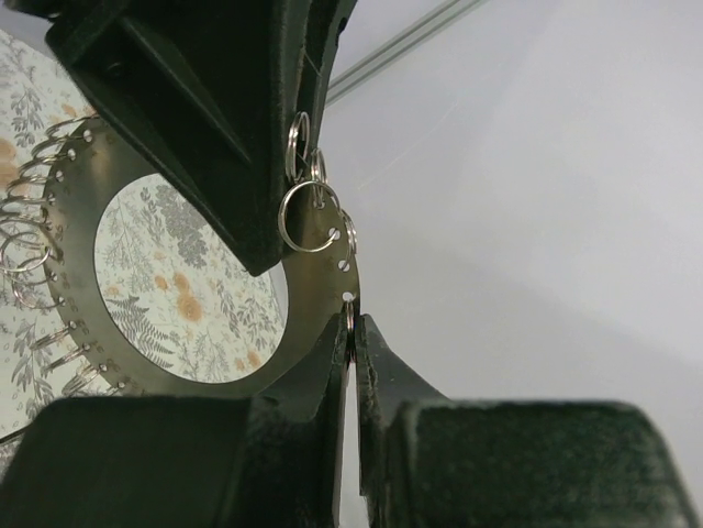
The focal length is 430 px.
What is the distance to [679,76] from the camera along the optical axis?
2.117 ft

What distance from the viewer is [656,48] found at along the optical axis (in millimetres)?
667

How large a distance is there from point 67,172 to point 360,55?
0.816 meters

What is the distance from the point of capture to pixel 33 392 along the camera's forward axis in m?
0.398

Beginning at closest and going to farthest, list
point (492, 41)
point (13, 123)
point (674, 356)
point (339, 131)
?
point (13, 123), point (674, 356), point (492, 41), point (339, 131)

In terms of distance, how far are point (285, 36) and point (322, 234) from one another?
0.060 metres

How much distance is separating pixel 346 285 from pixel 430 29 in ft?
2.806

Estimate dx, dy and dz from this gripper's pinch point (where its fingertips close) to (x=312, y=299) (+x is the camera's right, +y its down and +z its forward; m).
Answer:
(-0.015, -0.007, 0.006)

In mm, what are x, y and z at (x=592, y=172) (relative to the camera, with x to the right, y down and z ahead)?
(372, -152, 669)

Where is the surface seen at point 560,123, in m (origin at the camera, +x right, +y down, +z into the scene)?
(0.340, -0.240, 0.706)

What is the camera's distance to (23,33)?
0.596m

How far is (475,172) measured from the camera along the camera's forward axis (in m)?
0.755

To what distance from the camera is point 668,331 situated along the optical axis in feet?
1.921

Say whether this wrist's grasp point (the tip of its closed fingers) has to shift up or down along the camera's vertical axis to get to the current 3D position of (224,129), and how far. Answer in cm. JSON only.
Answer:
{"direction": "up", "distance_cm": 5.9}

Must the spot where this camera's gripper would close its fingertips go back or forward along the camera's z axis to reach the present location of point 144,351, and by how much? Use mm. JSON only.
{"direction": "forward", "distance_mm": 377}

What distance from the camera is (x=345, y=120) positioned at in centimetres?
90.6

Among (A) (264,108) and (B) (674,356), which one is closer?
(A) (264,108)

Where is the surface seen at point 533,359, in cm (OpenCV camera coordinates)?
(27.1, 13.7, 65.2)

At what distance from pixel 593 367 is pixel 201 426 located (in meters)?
0.694

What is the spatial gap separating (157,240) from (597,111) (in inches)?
28.22

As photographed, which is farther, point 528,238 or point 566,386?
point 528,238

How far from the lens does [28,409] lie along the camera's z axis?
38.8cm

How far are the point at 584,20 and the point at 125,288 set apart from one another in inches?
32.96

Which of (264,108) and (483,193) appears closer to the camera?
(264,108)

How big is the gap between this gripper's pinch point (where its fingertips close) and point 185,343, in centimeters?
50.6

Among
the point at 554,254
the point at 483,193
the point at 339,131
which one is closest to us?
the point at 554,254

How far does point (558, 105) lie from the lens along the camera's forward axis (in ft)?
2.345
